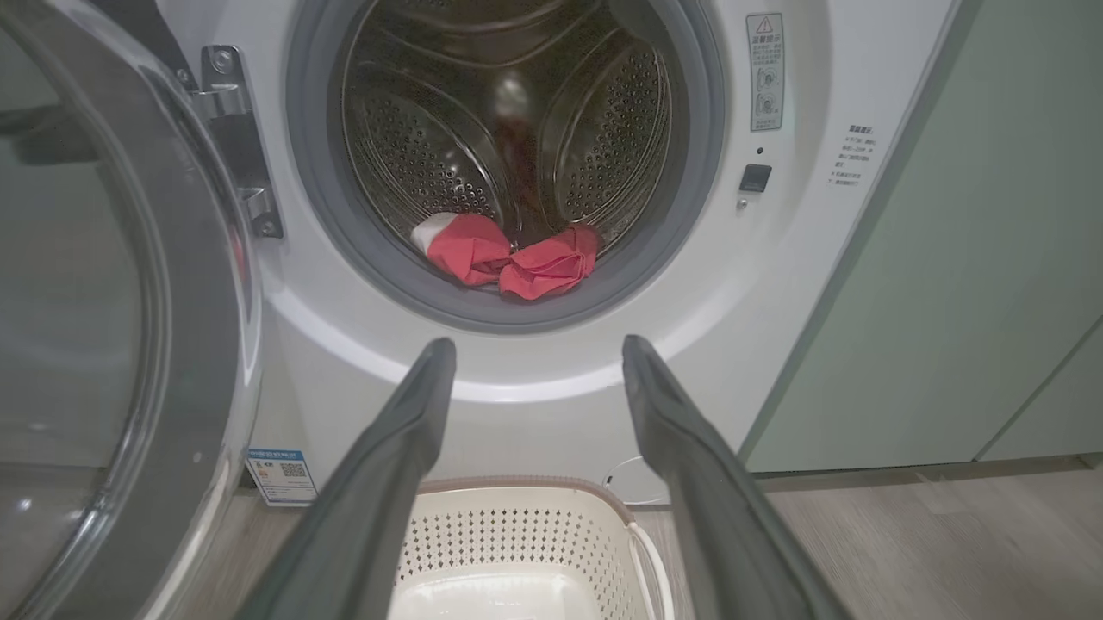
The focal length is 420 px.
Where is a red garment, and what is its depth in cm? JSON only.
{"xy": [549, 265], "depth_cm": 46.6}
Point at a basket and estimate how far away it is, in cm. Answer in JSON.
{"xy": [526, 549], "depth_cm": 54.2}
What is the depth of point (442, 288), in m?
0.430
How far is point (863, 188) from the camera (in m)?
0.357
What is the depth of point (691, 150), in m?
0.348
